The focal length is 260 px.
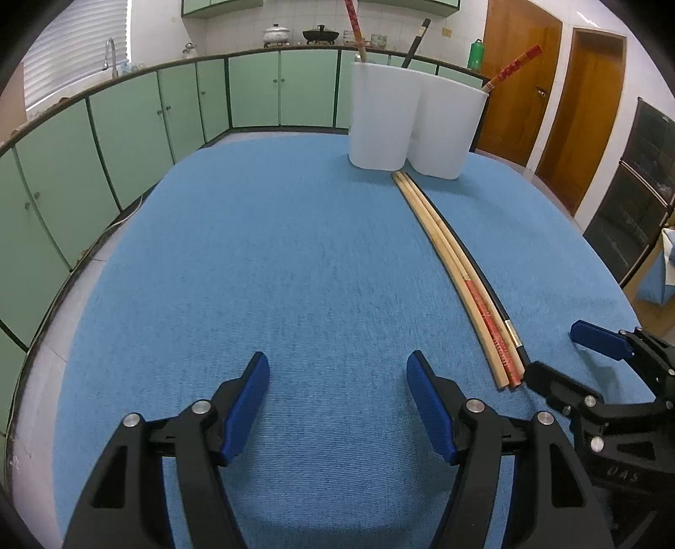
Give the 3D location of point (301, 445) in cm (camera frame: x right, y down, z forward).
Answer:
(-1.6, 6.9, 9.7)

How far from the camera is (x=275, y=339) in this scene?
130mm

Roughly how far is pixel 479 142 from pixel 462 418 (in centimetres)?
292.6

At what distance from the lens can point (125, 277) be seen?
5.81 inches

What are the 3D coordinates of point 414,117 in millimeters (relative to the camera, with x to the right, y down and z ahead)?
(81, -178, 221)

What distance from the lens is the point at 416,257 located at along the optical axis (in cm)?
17.7

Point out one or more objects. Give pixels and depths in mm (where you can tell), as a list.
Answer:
- dark cabinet (633, 202)
- white holder (409, 121): 223 mm
- blue tablecloth (295, 275): 159 mm

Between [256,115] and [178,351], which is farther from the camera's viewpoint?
[256,115]

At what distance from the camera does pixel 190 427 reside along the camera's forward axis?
61 mm

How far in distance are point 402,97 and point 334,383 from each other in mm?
253

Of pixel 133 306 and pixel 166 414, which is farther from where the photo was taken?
pixel 133 306

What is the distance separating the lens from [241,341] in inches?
5.02

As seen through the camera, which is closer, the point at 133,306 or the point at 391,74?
the point at 133,306

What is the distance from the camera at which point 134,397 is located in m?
0.097

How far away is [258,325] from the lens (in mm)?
134

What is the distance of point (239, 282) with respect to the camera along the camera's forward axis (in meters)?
0.153

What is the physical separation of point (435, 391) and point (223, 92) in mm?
2401

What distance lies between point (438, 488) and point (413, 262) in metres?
0.140
